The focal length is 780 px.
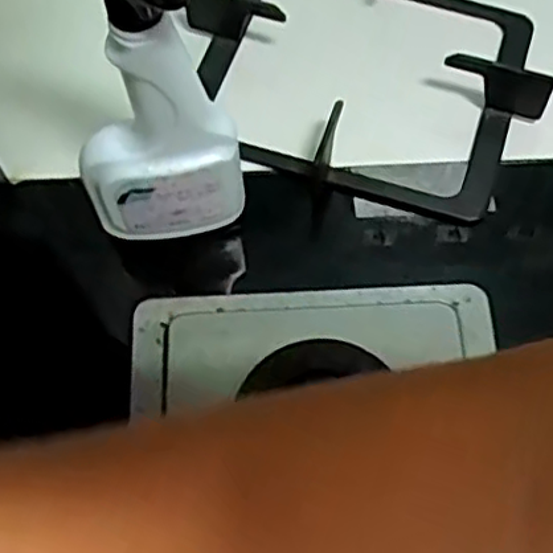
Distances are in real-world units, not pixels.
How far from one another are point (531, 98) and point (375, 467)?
0.48 meters

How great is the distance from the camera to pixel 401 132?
72.3cm

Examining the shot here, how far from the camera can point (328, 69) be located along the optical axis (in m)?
0.70

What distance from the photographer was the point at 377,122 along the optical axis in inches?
28.58

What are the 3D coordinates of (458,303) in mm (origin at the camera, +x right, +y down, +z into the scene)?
(140, 21, 588)

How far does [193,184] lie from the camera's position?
1.824ft

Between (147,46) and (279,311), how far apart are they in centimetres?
22.5

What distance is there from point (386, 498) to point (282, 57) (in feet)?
1.77

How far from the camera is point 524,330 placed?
143.5 cm

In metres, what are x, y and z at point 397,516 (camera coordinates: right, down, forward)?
(0.038, 0.076, 0.239)

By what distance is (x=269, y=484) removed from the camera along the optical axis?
0.24 meters

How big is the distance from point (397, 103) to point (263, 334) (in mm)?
264

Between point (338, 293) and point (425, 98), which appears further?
point (425, 98)

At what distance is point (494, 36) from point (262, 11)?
0.686 ft

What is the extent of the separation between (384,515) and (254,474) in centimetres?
4.3

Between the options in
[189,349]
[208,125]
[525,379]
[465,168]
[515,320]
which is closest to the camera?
[525,379]

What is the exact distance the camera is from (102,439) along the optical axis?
24.0cm

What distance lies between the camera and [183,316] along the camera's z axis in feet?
1.92

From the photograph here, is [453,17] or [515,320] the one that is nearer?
[453,17]

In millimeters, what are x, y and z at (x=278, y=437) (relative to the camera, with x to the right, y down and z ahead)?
(1, 52, 250)

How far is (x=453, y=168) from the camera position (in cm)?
65.3

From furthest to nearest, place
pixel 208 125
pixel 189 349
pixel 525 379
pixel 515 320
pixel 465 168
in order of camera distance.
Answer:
pixel 515 320 → pixel 465 168 → pixel 189 349 → pixel 208 125 → pixel 525 379
